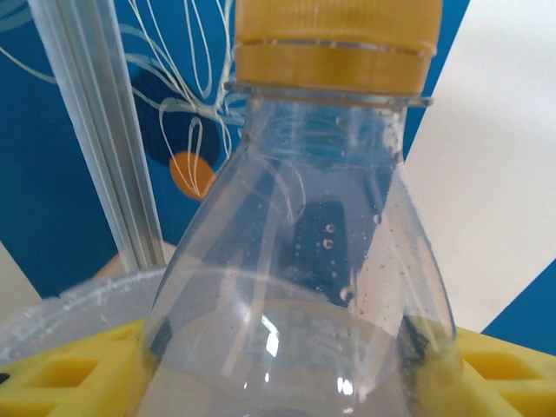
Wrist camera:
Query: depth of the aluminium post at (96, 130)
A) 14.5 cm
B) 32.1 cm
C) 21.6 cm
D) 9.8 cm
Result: B
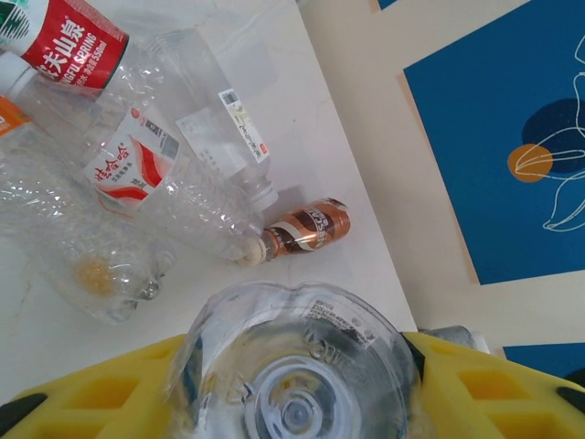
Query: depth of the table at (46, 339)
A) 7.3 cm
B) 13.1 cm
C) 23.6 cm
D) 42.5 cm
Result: C
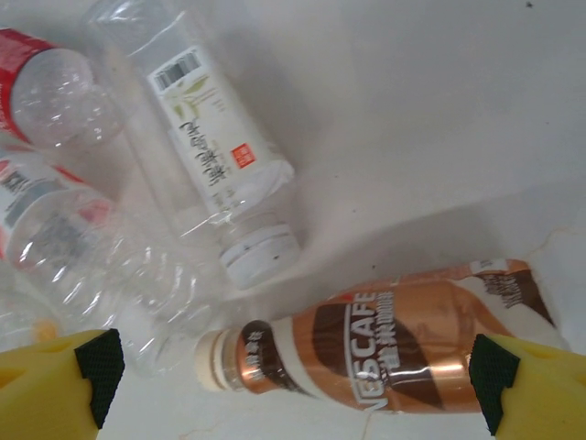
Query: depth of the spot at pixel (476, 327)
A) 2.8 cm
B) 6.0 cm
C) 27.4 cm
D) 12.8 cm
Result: D
